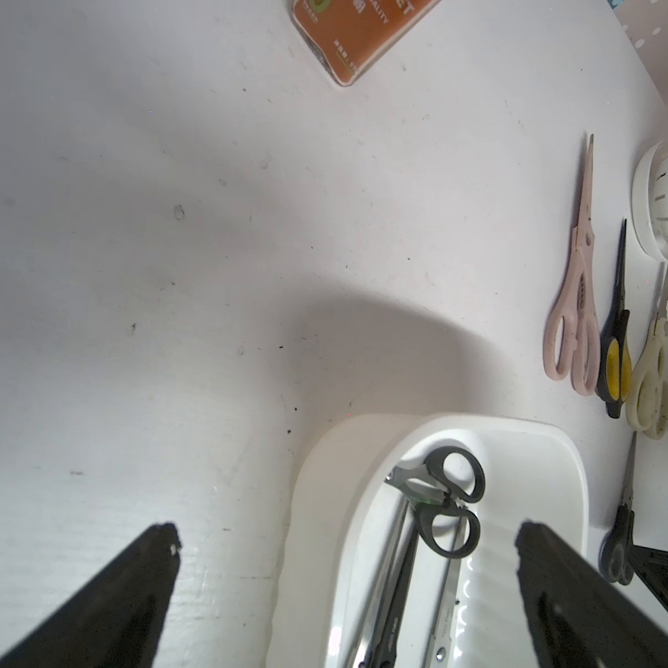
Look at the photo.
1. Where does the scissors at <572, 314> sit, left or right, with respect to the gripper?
right
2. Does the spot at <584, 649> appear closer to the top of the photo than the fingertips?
no
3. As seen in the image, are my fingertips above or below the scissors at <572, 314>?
below
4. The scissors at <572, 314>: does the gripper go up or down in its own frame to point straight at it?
down
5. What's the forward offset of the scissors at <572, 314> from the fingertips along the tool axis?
21.7 cm
